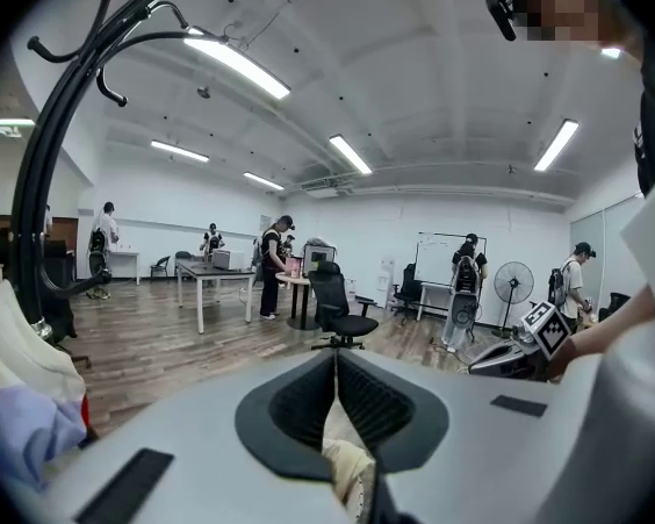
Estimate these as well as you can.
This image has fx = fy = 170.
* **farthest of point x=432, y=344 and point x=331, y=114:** point x=331, y=114
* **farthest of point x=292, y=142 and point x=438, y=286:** point x=292, y=142
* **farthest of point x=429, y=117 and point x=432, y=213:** point x=432, y=213
